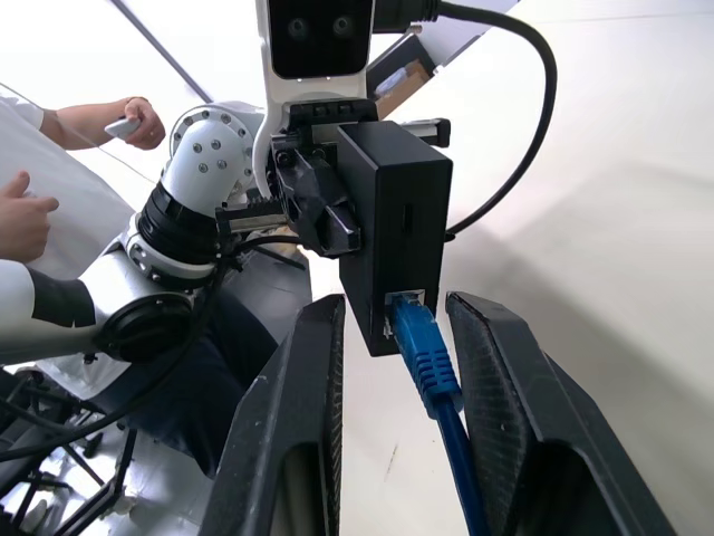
Compare the depth of the spot at pixel <237, 430> and the spot at pixel <337, 252>; which is closer to the camera? Answer: The spot at pixel <237, 430>
whats closer to the camera the spot at pixel <488, 240> or the spot at pixel <438, 182> Answer: The spot at pixel <438, 182>
From the camera, how far is the spot at pixel <425, 171>? Answer: 10.6 centimetres
